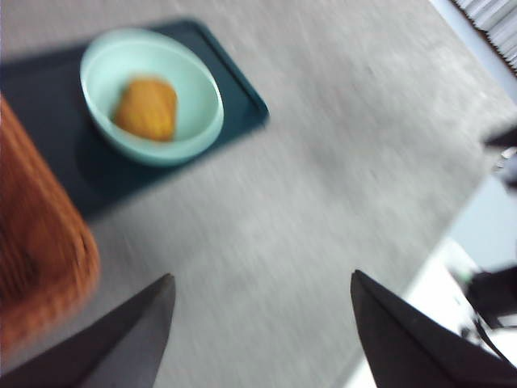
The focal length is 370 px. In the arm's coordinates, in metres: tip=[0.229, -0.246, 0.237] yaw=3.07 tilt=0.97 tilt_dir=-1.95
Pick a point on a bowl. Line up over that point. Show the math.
Bowl: pixel (124, 54)
Going straight down, the gripper lands at: (156, 362)
Error right in the picture ≈ -0.078 m
Error up in the picture ≈ 0.256 m
Picture right, in the arm's axes = (cos(yaw), sin(yaw)) = (cos(3.07), sin(3.07)) = (-0.997, 0.072)
Picture up, in the arm's axes = (-sin(yaw), cos(yaw)) = (-0.072, -0.997)
Move = error right × picture right + error up × picture up = -0.078 × (-0.997, 0.072) + 0.256 × (-0.072, -0.997) = (0.059, -0.261) m
Target = tip + move = (0.229, -0.246) + (0.059, -0.261) = (0.288, -0.507) m
Length of the move = √(0.059² + (-0.261)²) = 0.268 m
Lined up before moving (within 0.02 m)? 0.268 ≥ 0.02, so no
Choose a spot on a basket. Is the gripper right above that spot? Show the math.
Basket: pixel (49, 256)
Going straight down, the gripper lands at: (156, 362)
Error right in the picture ≈ -0.089 m
Error up in the picture ≈ 0.059 m
Picture right, in the arm's axes = (cos(yaw), sin(yaw)) = (cos(3.07), sin(3.07)) = (-0.997, 0.072)
Picture up, in the arm's axes = (-sin(yaw), cos(yaw)) = (-0.072, -0.997)
Move = error right × picture right + error up × picture up = -0.089 × (-0.997, 0.072) + 0.059 × (-0.072, -0.997) = (0.084, -0.065) m
Target = tip + move = (0.229, -0.246) + (0.084, -0.065) = (0.313, -0.311) m
Length of the move = √(0.084² + (-0.065)²) = 0.106 m
Lined up (within 0.02 m)? 0.106 ≥ 0.02, so no
